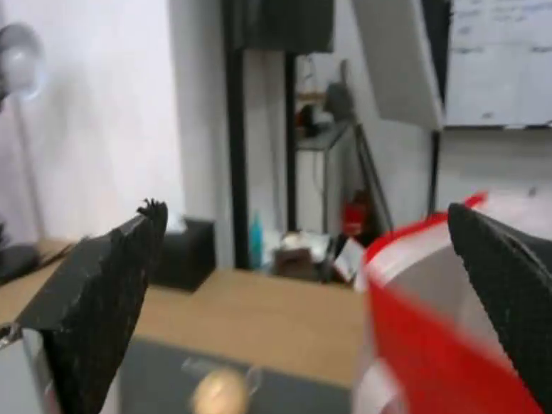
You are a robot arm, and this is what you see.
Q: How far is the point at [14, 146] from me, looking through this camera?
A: 1032 mm or so.
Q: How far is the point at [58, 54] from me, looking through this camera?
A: 949 mm or so.
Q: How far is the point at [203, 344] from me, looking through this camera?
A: 659 mm or so.
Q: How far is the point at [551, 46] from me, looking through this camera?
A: 2216 mm or so.
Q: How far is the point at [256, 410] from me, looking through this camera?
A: 523 mm or so.
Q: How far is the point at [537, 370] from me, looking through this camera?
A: 82 mm or so.
